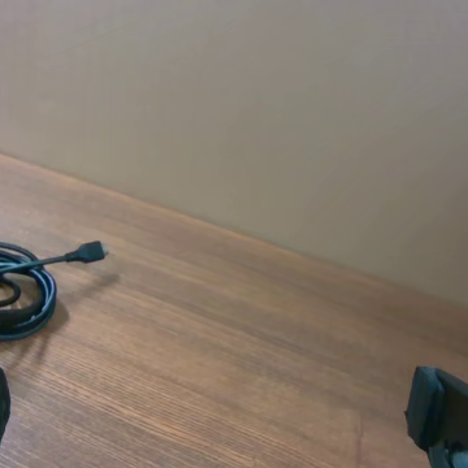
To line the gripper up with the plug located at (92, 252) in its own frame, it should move 128 millimeters to the left and 127 millimeters down.
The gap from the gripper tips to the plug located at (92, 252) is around 361 millimeters.
